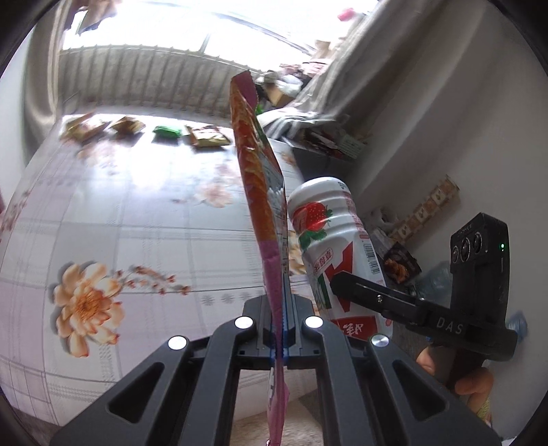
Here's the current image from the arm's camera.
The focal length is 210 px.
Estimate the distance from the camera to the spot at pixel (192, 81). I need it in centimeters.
152.5

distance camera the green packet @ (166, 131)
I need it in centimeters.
41.0

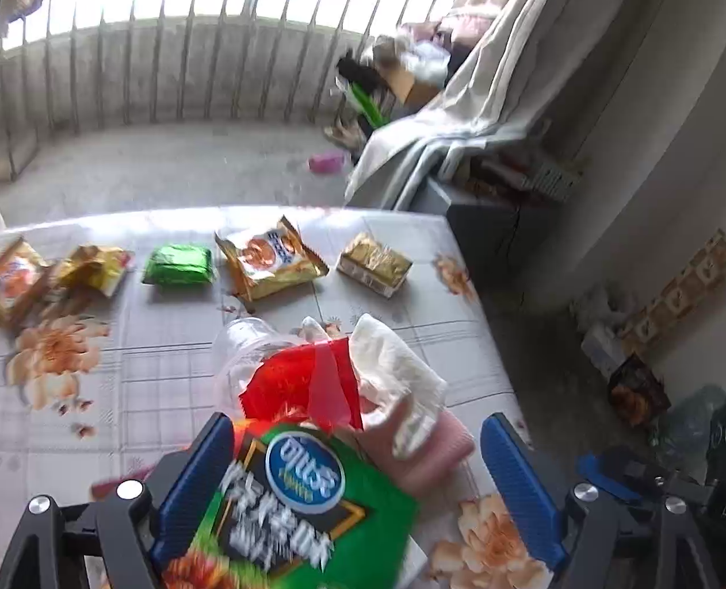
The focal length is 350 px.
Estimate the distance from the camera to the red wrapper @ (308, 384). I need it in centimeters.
25.5

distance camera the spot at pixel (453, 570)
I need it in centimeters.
24.0

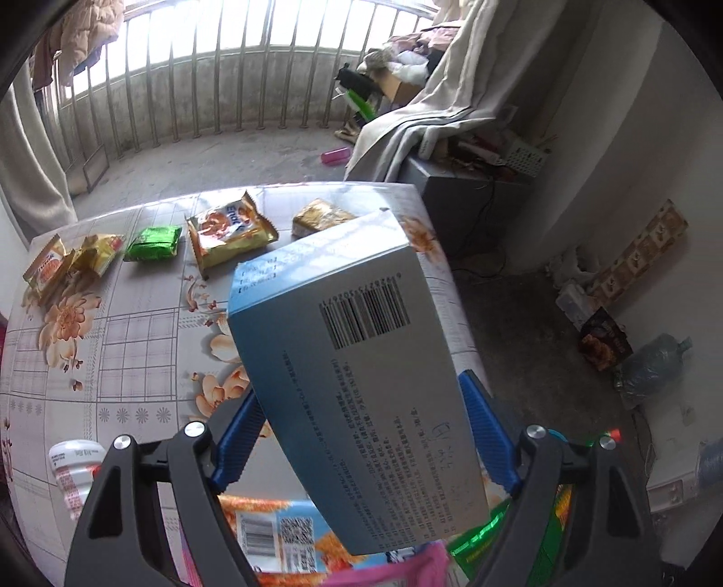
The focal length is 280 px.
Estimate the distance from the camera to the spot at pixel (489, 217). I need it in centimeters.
91.8

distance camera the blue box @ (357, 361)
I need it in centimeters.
8.0

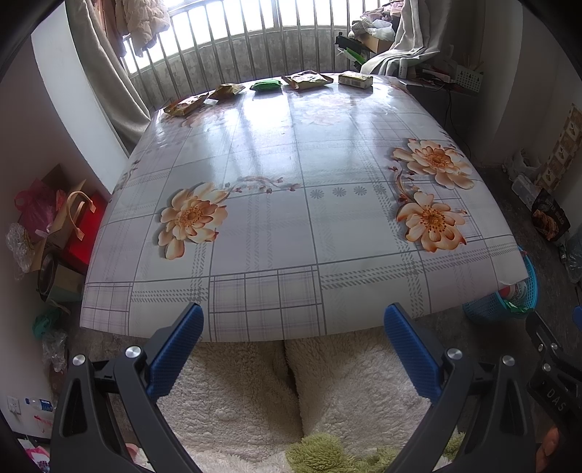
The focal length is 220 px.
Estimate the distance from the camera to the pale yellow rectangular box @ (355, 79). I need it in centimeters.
42.2

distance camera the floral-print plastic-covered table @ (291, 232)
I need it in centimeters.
22.9

